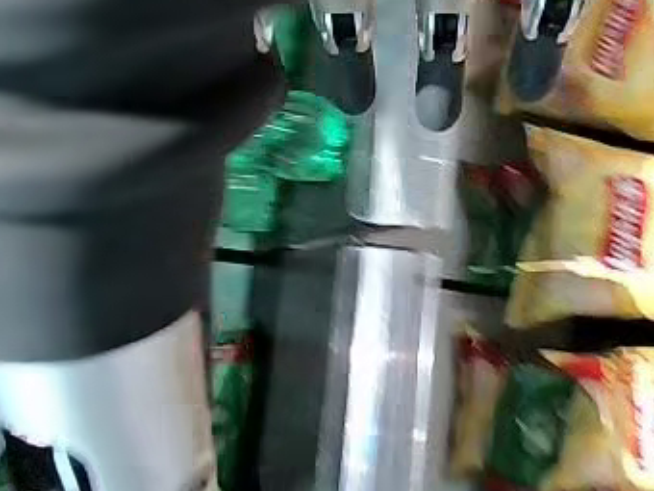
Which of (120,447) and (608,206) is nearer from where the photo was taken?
(120,447)

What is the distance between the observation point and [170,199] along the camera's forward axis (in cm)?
6.1

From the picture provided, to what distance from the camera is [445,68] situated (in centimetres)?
17.4

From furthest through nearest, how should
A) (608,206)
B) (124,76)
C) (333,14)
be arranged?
(608,206) > (333,14) > (124,76)

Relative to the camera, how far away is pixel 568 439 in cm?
50.7

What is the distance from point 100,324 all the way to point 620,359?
1.744 ft

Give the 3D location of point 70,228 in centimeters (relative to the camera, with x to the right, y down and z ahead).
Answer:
(-2.4, -0.2, 5.8)

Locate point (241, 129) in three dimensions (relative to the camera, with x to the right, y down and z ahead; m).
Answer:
(-0.009, -0.012, 0.063)

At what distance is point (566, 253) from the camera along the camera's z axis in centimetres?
51.3

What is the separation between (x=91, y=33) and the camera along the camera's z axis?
0.05 meters

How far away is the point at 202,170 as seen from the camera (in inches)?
2.42

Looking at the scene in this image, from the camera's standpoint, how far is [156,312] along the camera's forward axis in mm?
67

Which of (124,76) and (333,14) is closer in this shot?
(124,76)

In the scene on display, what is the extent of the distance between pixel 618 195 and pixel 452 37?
0.40 metres

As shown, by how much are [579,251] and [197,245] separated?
495 mm

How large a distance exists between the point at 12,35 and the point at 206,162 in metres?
0.02

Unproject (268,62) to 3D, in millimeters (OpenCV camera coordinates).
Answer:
(-6, -19, 65)

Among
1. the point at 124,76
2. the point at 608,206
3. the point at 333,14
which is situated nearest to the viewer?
the point at 124,76

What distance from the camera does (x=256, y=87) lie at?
0.205ft

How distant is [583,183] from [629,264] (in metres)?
0.08

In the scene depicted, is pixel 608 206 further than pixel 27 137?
Yes

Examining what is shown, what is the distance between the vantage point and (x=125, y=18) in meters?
0.05

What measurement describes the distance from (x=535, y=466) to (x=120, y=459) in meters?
0.52
